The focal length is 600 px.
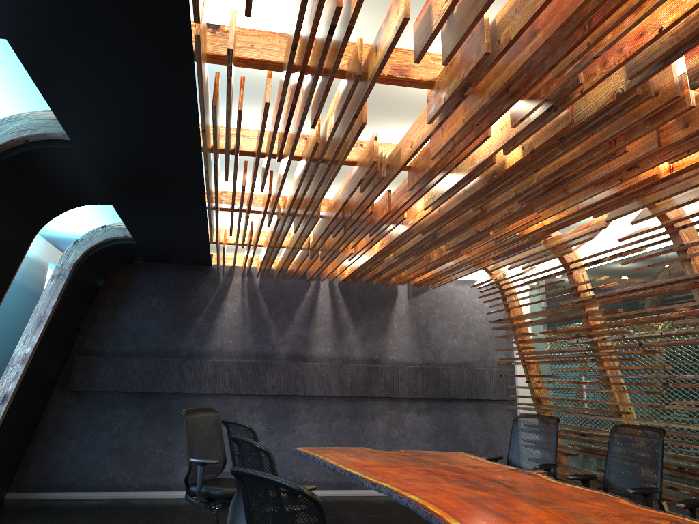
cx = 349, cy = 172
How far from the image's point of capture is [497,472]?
200 inches

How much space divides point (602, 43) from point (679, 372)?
5.21 meters

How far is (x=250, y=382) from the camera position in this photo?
8.48m

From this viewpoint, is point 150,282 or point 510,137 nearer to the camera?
point 510,137

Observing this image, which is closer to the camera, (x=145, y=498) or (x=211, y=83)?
(x=211, y=83)

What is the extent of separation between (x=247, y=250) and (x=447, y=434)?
4.36 meters

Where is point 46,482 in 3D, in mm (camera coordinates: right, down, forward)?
(-3865, 3966, 7643)

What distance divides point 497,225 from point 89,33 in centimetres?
395

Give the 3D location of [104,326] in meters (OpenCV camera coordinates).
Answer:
(-3.41, 2.15, 8.35)

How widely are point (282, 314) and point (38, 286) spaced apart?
13.4ft

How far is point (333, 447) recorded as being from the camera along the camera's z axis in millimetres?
6555

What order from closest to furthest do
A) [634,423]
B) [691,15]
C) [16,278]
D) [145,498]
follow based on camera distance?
[691,15] → [634,423] → [145,498] → [16,278]

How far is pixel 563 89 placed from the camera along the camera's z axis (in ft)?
9.91

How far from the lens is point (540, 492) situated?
4.20 metres

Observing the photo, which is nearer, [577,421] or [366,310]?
[577,421]

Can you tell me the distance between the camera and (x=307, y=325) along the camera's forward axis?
8.91 meters

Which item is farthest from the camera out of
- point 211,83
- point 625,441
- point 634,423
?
point 634,423

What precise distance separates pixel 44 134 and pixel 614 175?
398 centimetres

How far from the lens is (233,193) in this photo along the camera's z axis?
15.7 ft

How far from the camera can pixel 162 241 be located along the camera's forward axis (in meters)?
7.17

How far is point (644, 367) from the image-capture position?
17.3 feet

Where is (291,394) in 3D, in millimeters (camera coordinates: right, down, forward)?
(-832, 3164, 8536)

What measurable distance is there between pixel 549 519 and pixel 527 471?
6.40ft
